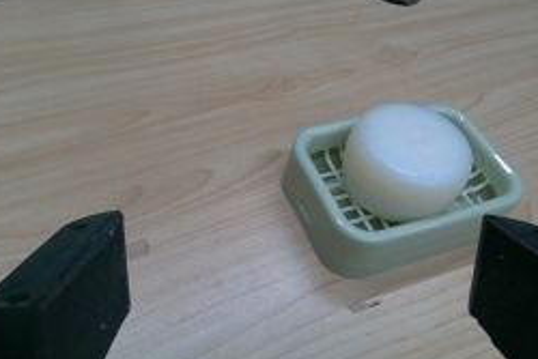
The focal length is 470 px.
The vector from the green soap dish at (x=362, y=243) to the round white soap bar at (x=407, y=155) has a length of 0.051 m.
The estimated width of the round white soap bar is 0.062 m.
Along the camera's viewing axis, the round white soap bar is 0.237 m out.
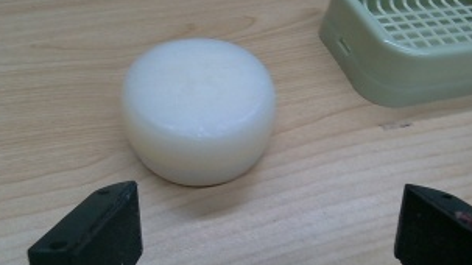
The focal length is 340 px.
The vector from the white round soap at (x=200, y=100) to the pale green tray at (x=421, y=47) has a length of 0.119 m.
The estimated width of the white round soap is 0.061 m.
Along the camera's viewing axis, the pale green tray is 0.169 m out.
